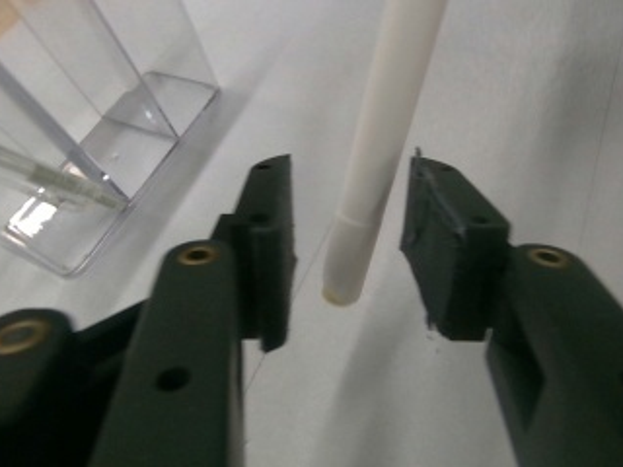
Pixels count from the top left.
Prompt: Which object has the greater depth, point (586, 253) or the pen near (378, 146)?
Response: point (586, 253)

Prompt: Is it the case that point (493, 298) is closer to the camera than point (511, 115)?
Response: yep

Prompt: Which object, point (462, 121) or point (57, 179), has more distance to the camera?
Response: point (462, 121)

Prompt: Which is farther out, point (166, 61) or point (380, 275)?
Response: point (166, 61)

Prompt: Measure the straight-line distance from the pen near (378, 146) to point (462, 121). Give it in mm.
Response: 112 mm

